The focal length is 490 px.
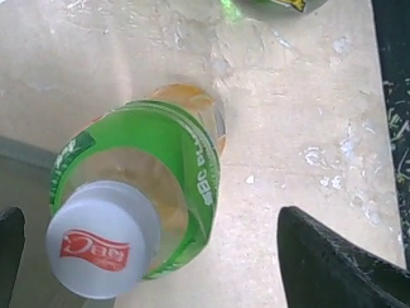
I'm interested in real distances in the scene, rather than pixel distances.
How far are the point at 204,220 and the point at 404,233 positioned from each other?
0.794ft

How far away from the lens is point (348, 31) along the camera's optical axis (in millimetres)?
329

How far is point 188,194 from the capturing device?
0.541 ft

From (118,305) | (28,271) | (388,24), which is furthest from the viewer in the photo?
(118,305)

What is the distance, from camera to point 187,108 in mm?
230

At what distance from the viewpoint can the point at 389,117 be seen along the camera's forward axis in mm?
344

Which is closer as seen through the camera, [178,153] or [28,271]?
[178,153]

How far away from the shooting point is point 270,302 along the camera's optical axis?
1.211 feet

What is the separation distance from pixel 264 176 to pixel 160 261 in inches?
7.75

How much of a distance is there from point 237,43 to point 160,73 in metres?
0.057

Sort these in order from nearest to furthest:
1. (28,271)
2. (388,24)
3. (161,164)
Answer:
(161,164) < (28,271) < (388,24)

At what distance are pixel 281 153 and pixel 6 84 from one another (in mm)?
204

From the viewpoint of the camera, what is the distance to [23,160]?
349mm

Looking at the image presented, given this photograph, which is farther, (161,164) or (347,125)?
(347,125)

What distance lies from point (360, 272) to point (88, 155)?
0.304 ft

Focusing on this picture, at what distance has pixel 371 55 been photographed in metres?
0.331

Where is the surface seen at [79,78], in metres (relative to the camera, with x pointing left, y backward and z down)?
(0.089, -0.344, -0.054)

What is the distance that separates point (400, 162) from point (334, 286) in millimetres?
282

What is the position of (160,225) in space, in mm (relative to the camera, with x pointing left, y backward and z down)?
(13, -145, 21)

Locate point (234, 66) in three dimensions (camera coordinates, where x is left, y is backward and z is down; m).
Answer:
(-0.020, -0.337, -0.060)

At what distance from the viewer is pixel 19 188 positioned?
0.303 m

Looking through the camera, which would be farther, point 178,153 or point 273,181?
point 273,181

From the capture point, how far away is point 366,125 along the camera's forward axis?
1.116 feet
